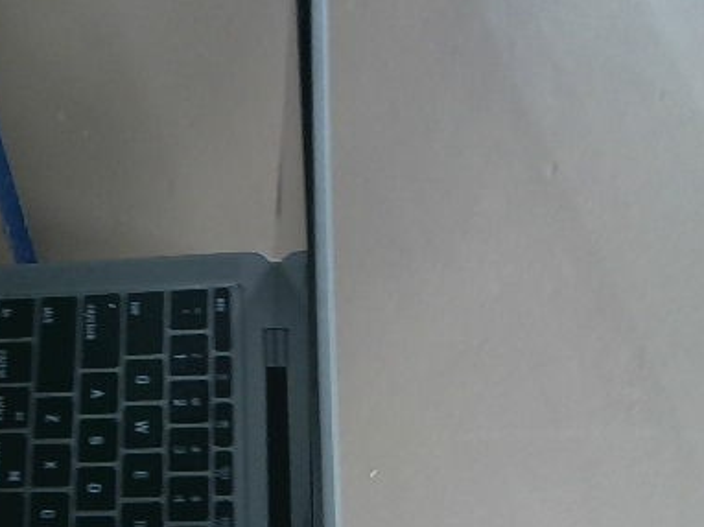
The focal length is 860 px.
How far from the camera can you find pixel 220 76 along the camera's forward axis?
0.410m

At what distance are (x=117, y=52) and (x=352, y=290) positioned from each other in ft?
0.535

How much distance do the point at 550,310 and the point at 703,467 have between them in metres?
0.089

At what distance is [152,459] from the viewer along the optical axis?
0.336 m

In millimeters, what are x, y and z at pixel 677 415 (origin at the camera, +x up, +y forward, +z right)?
(-64, 373, 136)

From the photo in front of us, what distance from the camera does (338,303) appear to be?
378 millimetres

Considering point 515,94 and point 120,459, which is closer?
point 120,459

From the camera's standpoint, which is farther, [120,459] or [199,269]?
[199,269]

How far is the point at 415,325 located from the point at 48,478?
0.167m

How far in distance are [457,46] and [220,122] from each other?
11.9 centimetres

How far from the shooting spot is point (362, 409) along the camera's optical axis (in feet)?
1.194

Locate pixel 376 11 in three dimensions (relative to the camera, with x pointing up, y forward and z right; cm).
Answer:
(12.1, 42.6, 1.1)

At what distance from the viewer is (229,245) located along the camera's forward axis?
0.384 meters

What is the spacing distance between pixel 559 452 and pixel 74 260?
22.5 centimetres

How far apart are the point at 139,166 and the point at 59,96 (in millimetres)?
54

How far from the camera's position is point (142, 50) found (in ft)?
1.350

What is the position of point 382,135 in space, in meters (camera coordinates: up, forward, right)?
(0.059, 0.405, 0.014)

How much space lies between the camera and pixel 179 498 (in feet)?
1.089

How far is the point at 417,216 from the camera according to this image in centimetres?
39.4

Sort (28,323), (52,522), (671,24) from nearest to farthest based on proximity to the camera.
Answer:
1. (52,522)
2. (28,323)
3. (671,24)

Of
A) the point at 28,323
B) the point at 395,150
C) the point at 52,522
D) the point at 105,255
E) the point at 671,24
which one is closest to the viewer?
the point at 52,522

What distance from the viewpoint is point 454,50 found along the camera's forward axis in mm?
422

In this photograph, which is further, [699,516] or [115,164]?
[115,164]
